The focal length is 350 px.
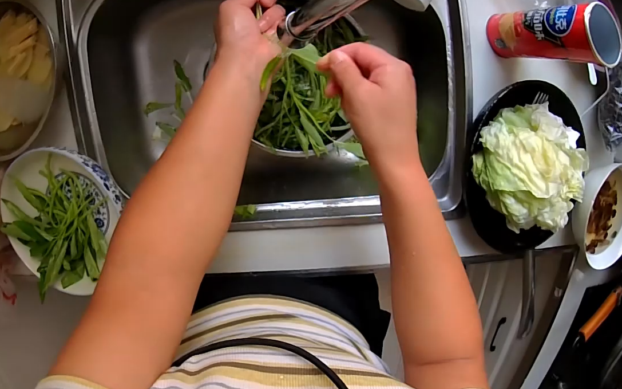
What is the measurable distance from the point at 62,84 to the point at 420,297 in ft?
1.717

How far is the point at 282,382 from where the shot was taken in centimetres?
22.5

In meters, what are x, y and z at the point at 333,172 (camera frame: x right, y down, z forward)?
(0.038, -0.036, 0.584)

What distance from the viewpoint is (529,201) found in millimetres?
414

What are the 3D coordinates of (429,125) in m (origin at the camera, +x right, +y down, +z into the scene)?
(0.207, -0.120, 0.577)

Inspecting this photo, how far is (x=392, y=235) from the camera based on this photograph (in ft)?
1.040

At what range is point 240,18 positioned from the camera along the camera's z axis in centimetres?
31.1

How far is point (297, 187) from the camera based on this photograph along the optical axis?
1.855 feet

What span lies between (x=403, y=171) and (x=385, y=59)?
0.305ft

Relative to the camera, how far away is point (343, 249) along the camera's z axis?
1.686ft

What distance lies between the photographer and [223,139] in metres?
0.298

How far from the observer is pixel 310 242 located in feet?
1.660

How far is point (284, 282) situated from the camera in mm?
539

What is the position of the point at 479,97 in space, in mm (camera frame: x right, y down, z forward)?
(253, -145, 463)
